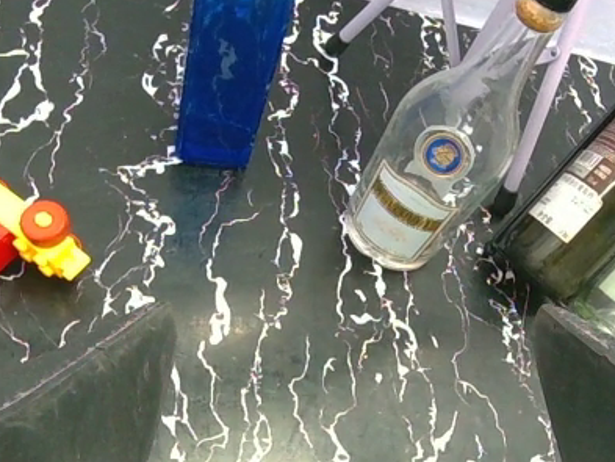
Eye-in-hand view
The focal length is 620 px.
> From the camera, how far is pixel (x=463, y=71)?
15.0 inches from the camera.
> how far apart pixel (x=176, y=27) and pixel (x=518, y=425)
About 18.3 inches, straight-line.
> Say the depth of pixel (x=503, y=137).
Somewhere near 15.3 inches.
